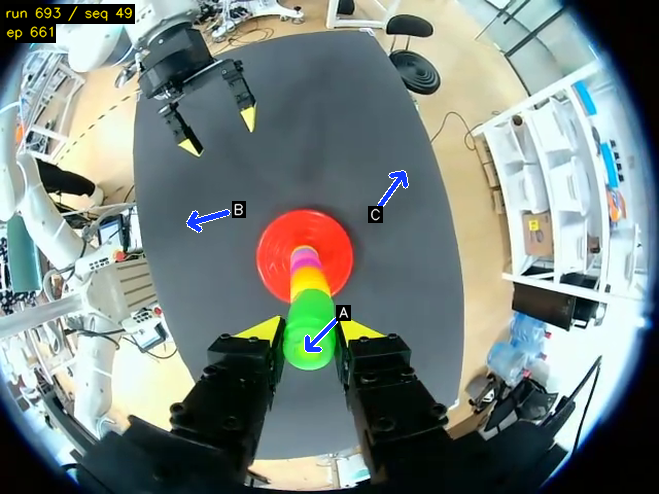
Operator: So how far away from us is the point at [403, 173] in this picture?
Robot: 39.4cm
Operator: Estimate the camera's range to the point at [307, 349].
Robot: 10.7cm
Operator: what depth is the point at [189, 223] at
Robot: 38.1cm
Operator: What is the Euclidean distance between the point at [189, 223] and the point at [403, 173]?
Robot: 44.0cm
